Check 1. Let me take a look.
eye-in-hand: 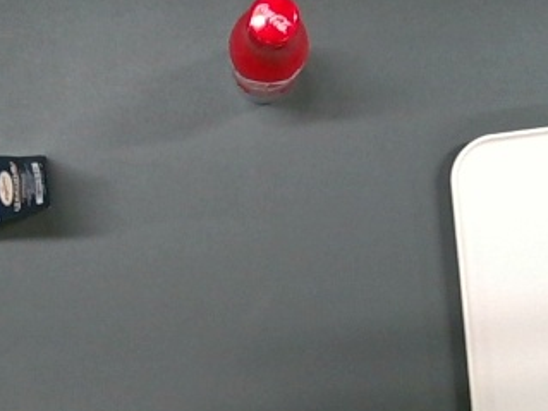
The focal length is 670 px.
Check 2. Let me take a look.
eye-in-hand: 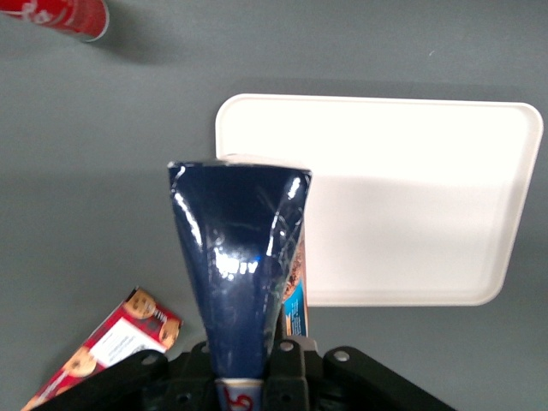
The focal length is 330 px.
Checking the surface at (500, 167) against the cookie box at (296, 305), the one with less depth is the cookie box at (296, 305).
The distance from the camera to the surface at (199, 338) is 39.0cm.
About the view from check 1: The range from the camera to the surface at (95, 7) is 53.1cm.
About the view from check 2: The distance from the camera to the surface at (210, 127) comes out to 32.5cm.
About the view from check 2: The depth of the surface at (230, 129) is 32.5cm.
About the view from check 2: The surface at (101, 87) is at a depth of 31.6cm.
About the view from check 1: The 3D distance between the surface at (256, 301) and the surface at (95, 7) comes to 27.1cm.
